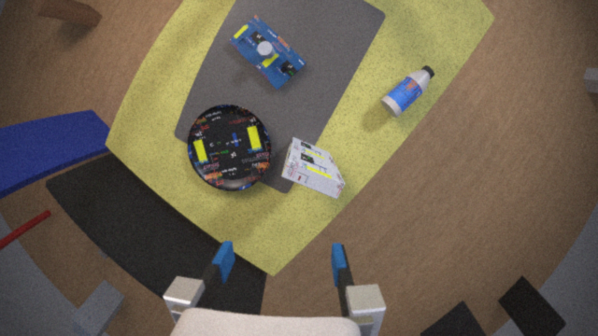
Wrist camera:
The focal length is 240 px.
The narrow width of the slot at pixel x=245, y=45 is 1.6 cm.
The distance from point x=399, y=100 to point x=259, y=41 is 30.9 cm.
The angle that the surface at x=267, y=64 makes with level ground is 0°.
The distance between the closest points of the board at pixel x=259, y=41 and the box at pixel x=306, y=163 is 10.5 cm.
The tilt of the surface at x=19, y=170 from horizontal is 90°.
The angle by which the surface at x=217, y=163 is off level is 0°.
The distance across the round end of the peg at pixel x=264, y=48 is 2.8 cm.
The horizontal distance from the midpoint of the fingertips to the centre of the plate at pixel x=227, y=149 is 14.4 cm.
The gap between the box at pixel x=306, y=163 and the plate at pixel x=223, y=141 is 3.5 cm.
